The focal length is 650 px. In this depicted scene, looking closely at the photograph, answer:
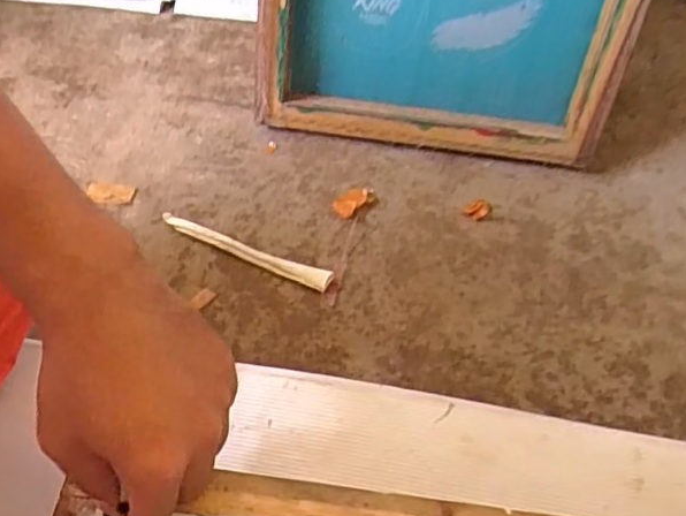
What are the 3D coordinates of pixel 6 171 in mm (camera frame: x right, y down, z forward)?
(-152, -39, 285)

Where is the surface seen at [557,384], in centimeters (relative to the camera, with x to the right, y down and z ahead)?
(17.4, 10.2, 53.3)

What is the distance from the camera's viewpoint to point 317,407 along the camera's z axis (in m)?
0.439

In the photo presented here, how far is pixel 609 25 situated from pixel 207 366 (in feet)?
1.585

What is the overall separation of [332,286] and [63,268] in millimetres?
319

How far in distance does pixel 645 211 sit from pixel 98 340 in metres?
0.550

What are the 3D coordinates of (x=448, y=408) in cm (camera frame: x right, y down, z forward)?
(7.2, 10.2, 44.4)

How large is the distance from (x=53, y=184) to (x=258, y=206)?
1.124ft

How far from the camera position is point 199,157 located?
2.194 ft

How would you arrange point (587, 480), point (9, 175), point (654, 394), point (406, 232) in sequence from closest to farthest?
1. point (9, 175)
2. point (587, 480)
3. point (654, 394)
4. point (406, 232)

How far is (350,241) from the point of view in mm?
613

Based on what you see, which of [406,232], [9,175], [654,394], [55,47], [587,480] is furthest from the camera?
[55,47]

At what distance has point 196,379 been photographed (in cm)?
31.6

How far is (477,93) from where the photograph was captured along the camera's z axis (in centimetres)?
66.5

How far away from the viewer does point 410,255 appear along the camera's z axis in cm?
60.7

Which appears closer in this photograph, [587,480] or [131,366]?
[131,366]

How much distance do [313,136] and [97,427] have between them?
0.456m

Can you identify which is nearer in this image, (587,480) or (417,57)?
(587,480)

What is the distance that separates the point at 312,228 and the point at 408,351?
15.6cm

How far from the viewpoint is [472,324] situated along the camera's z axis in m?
0.568

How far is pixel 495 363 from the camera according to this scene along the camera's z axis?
546 mm

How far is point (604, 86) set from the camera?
61.4 cm
